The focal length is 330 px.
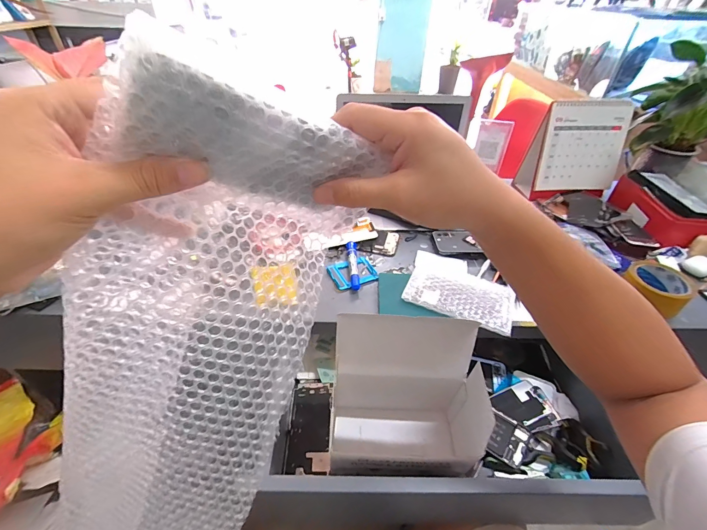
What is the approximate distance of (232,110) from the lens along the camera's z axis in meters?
0.187

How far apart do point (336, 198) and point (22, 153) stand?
17.6cm

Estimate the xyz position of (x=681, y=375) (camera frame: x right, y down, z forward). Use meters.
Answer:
(0.272, 0.092, 0.277)

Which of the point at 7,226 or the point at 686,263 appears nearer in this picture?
the point at 7,226

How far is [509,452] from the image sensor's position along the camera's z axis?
0.532 m

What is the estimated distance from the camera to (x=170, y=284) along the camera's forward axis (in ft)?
0.765

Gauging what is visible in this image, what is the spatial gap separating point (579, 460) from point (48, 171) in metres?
0.691

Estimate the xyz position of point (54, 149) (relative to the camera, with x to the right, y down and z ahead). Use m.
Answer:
(-0.157, -0.061, 0.175)

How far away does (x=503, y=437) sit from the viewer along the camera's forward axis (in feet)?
1.794

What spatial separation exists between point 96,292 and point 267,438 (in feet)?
0.603

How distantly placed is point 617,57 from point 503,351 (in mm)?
2377

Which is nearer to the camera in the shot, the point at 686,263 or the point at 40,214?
the point at 40,214

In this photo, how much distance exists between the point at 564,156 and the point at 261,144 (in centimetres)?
87.7

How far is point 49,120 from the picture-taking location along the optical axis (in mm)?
175

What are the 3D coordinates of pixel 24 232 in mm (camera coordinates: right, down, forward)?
(-158, -16, 160)

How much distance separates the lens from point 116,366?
235 millimetres

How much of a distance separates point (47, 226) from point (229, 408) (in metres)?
0.187

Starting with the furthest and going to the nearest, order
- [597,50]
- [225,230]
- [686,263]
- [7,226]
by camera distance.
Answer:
1. [597,50]
2. [686,263]
3. [225,230]
4. [7,226]

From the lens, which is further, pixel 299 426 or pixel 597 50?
pixel 597 50

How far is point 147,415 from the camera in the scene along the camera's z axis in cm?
26.1

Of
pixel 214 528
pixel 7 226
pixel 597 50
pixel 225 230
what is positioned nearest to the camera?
pixel 7 226

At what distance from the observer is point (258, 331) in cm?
27.6

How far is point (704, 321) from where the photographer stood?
22.21 inches
